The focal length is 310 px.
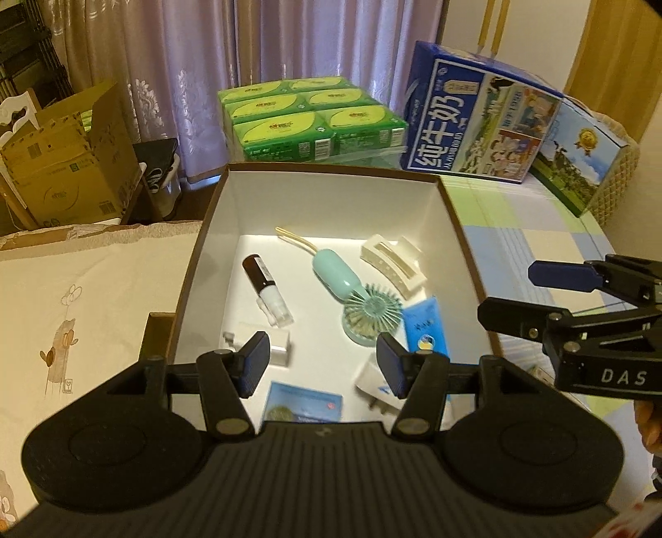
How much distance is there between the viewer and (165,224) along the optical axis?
779 millimetres

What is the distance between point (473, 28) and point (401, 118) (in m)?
0.77

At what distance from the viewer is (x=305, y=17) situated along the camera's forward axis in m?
1.00

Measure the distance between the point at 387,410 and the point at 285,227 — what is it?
0.25 m

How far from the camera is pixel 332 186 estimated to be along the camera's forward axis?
342 millimetres

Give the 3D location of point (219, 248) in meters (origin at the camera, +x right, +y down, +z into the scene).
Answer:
(-0.109, -0.013, 0.310)

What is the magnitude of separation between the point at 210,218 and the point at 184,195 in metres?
1.46

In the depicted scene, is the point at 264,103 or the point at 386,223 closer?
the point at 386,223

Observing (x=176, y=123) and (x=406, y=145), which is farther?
(x=176, y=123)

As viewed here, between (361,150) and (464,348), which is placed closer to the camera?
(464,348)

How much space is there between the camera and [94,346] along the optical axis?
546mm

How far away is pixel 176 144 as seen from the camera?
1344 millimetres

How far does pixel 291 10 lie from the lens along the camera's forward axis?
0.96m

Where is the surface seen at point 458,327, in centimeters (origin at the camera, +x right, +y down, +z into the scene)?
(13.0, 6.4, 27.1)

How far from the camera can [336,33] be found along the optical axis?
1060 mm

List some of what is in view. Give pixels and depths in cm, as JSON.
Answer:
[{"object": "open box", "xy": [331, 174], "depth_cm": 33.0}]

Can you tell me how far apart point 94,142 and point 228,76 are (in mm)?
759

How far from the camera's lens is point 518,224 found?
1.532ft
